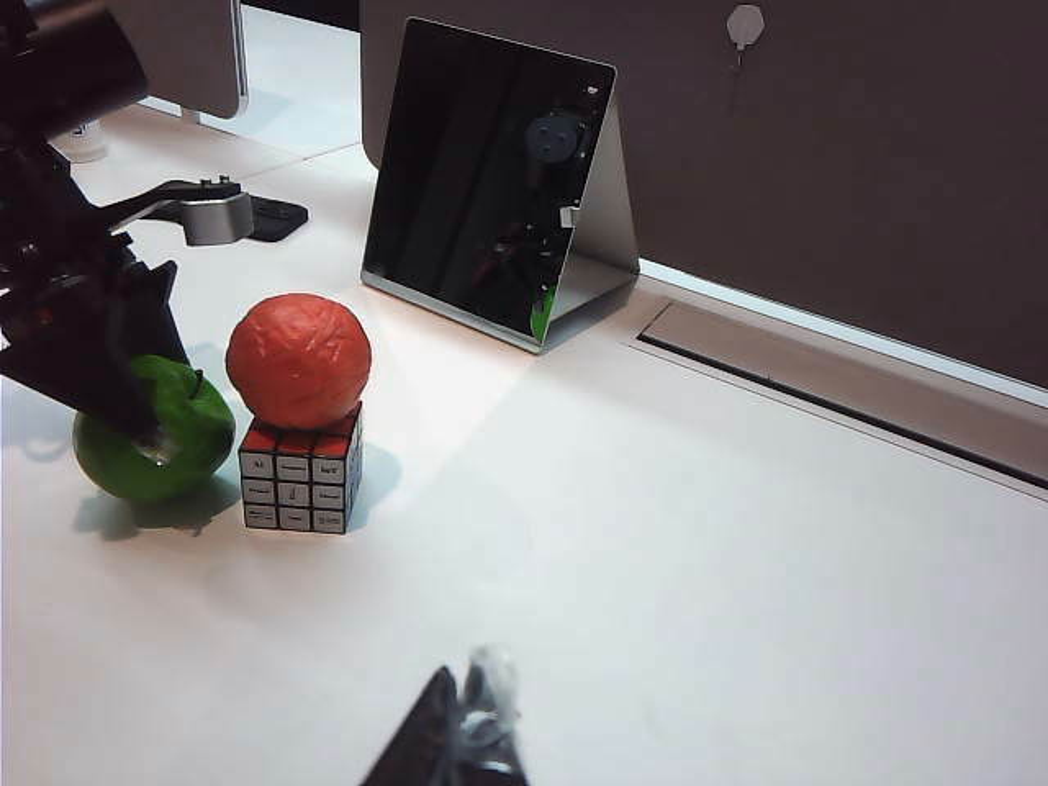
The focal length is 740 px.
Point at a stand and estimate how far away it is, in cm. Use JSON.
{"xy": [493, 180], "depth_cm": 62.1}
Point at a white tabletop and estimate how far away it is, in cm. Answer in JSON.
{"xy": [688, 557], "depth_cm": 45.9}
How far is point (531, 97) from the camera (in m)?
0.591
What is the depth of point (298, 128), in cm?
105.6
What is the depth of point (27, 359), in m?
0.346
